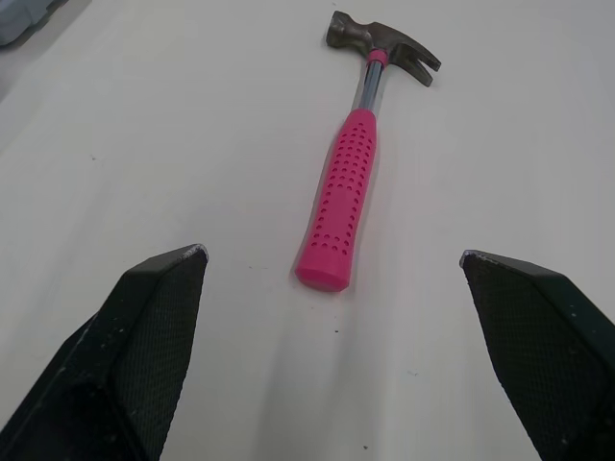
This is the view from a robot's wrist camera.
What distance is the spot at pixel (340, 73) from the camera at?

Roughly 9.0 inches

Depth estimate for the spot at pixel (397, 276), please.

Roughly 6.8 inches

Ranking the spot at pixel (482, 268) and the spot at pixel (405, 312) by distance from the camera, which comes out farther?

The spot at pixel (405, 312)

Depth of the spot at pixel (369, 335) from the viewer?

Roughly 6.2 inches

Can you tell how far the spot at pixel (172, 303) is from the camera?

Roughly 3.0 inches

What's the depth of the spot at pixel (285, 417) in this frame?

Roughly 5.5 inches

